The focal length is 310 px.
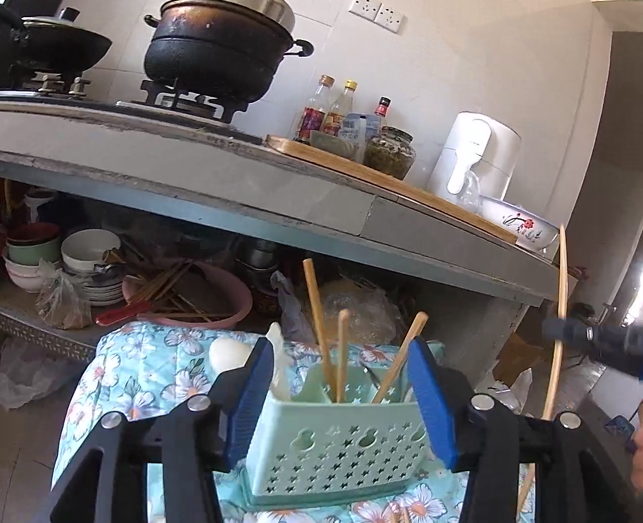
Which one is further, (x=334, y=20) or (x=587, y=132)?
(x=587, y=132)

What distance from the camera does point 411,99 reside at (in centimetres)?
87.8

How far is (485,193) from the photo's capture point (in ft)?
2.48

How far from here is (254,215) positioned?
0.36m

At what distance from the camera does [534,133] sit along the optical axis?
1.02m

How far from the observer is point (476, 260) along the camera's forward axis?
1.506ft

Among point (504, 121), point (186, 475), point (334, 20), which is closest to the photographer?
point (186, 475)

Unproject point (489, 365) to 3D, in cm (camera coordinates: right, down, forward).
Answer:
(42.5, 26.7, 67.8)

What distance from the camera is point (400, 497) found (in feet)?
0.88

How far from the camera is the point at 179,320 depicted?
0.52m

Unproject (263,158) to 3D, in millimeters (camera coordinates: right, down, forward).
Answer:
(-67, -116, 333)

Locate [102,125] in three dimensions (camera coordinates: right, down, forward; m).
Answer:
(-0.258, -0.158, 0.270)

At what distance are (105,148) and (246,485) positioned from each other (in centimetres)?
39.1

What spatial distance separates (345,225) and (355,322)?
1.000 feet

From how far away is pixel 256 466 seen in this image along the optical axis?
8.51 inches

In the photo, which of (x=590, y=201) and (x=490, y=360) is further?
(x=590, y=201)

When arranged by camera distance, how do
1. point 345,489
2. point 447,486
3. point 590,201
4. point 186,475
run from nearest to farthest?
point 186,475 → point 345,489 → point 447,486 → point 590,201

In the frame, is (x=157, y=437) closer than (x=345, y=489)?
Yes

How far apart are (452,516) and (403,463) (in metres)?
0.11

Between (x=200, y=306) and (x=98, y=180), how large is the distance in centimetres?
33.4

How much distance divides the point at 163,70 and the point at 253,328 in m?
0.58

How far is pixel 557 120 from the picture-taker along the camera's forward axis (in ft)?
3.33

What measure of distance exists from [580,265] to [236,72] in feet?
16.35
